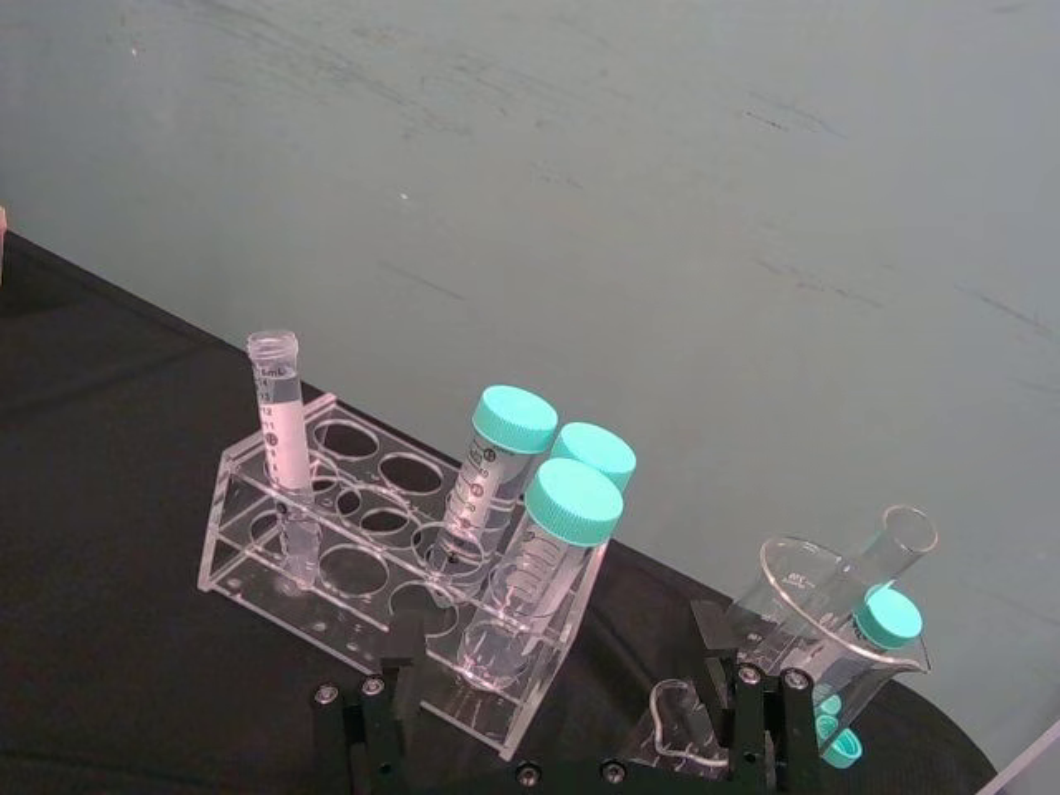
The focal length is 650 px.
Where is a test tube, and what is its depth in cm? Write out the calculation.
Pixel: (270, 348)
Opposite edges: (267, 462), (308, 457)
Size in the image = √((308 − 267)² + (462 − 457)²) = 41 px
Actual size ≈ 1.6 cm
Depth = focal length × actual size ÷ size in the image = 650 × 1.6 ÷ 41 = 25.4 cm
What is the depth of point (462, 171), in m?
0.73
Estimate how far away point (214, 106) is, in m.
0.79
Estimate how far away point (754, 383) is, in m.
0.72
